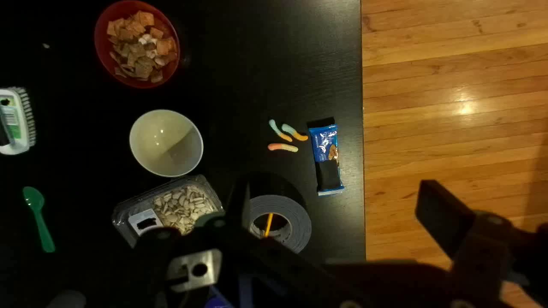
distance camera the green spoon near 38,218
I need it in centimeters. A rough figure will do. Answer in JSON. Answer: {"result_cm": 62}
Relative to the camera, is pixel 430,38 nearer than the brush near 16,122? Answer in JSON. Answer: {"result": false}
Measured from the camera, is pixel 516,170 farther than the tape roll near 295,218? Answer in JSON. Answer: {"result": true}
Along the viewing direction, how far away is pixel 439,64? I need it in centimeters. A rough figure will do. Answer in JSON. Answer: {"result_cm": 128}
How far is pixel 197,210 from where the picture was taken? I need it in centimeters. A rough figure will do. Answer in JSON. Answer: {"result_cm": 57}
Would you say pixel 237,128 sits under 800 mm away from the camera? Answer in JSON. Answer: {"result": true}
